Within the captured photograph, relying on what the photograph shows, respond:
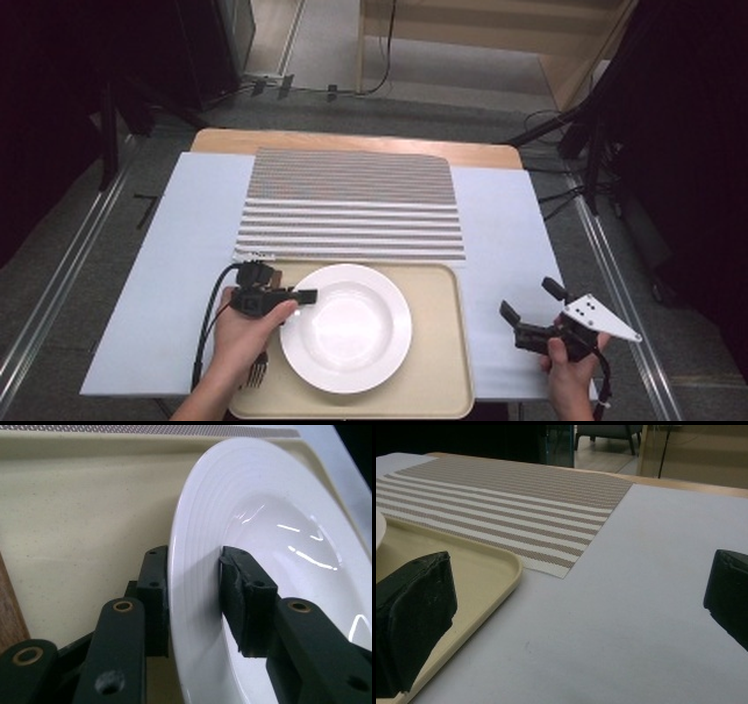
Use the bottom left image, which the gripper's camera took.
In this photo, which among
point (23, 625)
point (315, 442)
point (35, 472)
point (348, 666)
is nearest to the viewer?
point (348, 666)

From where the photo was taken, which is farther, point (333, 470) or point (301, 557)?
point (333, 470)

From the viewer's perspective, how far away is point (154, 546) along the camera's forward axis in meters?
0.13

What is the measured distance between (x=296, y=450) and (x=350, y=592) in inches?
6.66

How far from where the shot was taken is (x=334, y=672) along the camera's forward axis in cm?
5.2

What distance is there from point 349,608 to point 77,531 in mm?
194

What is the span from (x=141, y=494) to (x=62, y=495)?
0.04m

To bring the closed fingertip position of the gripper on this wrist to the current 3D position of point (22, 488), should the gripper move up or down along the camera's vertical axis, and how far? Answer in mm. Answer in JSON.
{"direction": "up", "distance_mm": 37}

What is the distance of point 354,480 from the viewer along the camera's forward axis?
0.42m

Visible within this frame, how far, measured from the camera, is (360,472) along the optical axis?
456mm

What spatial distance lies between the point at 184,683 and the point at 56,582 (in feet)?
0.19

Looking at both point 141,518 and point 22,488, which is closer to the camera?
point 22,488

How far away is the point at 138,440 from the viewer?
0.13 meters

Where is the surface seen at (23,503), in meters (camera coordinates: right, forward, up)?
(-0.062, 0.092, 0.023)

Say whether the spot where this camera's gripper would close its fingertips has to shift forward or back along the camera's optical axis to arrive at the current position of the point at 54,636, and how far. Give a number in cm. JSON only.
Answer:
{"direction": "back", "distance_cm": 2.8}

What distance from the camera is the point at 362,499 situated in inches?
15.83

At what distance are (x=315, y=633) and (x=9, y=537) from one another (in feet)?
0.33

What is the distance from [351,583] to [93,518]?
0.633 feet

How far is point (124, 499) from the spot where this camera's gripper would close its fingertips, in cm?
5.2

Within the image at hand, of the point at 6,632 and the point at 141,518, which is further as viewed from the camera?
the point at 141,518

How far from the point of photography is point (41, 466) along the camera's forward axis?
10.0cm

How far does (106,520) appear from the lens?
0.11 meters

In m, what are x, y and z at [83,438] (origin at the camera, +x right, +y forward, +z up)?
(-0.045, 0.107, 0.055)

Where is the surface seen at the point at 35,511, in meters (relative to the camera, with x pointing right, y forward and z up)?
(-0.059, 0.094, 0.021)

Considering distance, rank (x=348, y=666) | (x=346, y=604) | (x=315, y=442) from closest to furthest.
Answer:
1. (x=348, y=666)
2. (x=346, y=604)
3. (x=315, y=442)

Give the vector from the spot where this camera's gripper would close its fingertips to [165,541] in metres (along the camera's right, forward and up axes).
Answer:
(-0.013, 0.017, 0.019)

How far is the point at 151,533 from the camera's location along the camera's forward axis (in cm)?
12.7
